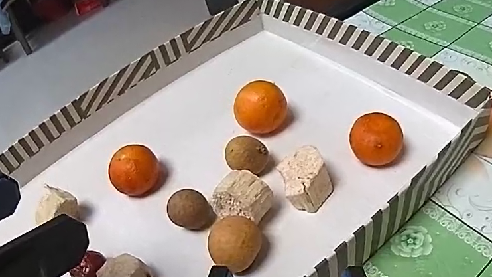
To find the small round brown fruit at column 185, row 208 in the image after spotting the orange at column 377, row 139, should I look left or right?

left

After a horizontal flip of the image, would the small round brown fruit at column 185, row 208 sit on the right side of the beige chunk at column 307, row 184?

yes

